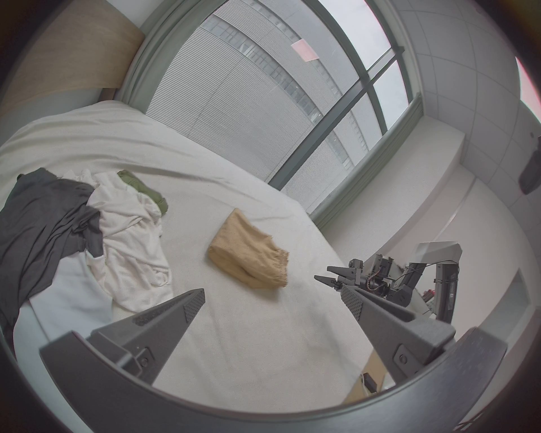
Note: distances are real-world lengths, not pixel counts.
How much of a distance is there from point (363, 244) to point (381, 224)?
347 mm

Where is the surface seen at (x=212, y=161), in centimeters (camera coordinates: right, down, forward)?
(-35.5, -34.8, 84.4)

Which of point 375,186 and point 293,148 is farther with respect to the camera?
point 375,186

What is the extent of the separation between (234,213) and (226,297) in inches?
11.18

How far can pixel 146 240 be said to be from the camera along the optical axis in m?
0.210

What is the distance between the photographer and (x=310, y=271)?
2.039 feet

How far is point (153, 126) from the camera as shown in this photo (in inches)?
24.06

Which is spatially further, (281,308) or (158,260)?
(281,308)

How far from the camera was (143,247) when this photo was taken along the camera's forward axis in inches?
7.82

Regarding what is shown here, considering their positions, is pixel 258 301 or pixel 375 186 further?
pixel 375 186

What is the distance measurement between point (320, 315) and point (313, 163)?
1.436 m

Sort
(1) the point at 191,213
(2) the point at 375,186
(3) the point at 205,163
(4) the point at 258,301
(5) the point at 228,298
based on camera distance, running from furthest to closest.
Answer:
(2) the point at 375,186
(3) the point at 205,163
(1) the point at 191,213
(4) the point at 258,301
(5) the point at 228,298

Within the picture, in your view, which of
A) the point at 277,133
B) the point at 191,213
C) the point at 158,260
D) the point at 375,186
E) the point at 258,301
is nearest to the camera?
the point at 158,260

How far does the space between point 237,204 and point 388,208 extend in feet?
6.336

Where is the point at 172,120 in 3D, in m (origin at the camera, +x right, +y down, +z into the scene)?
(-0.721, -0.718, 0.838)

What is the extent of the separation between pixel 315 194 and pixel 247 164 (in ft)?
3.135

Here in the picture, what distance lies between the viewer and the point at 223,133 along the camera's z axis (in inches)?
41.99

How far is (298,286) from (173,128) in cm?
128.9

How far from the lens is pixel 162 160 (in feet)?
1.525

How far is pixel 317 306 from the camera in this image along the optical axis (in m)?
0.459

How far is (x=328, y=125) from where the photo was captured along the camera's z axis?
122.9 cm

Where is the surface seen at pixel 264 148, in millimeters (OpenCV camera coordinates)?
(-50, -645, 1307)

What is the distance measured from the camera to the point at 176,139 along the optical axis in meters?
0.716
